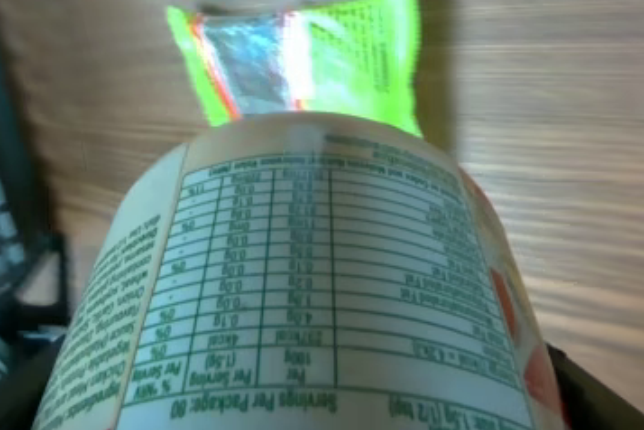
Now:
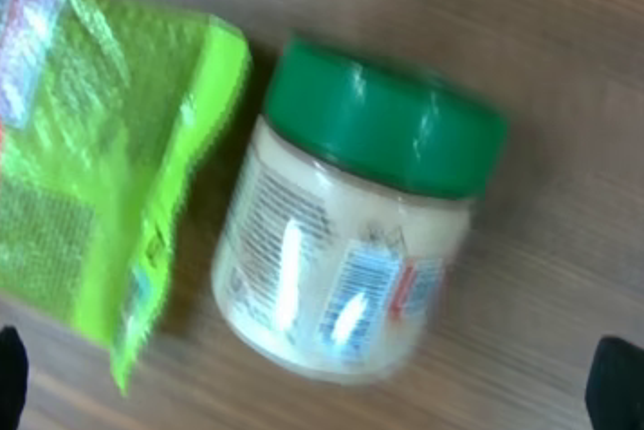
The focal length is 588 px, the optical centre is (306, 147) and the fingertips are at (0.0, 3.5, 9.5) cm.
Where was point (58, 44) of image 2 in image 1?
[313, 43]
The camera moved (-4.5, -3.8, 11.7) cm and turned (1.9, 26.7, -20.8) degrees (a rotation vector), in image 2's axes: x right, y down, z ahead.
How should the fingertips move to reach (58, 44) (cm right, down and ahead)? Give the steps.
In image 1: (313, 43)
Lens distortion: small
With the camera's turn undone = (313, 43) rotated by (-1.9, -26.7, 20.8) degrees = (65, 11)
Shift in y = 11 − 44 = -33 px
Pixels from centre = 11 − 147 = -136 px
Depth = (focal length × move down − pixels from centre × move ahead) / shift = (588 × (-3.8) − (-136) × 11.7) / (-33) = (-2234.4 − (-1591.2)) / (-33) = -643.2 / (-33) = 19.5 cm
Right of the camera = (x − centre x) × depth / focal length = (58 − 306) × 19.5 / 588 = -8.2 cm
Down from the camera = (y − centre y) × depth / focal length = (44 − 147) × 19.5 / 588 = -3.4 cm
From the fingertips = (right, down, depth) − fingertips = (-8.2, -3.4, 19.5) − (0.0, 3.5, 9.5) = (-8.2, -6.9, 10.0) cm
Between the fingers? no
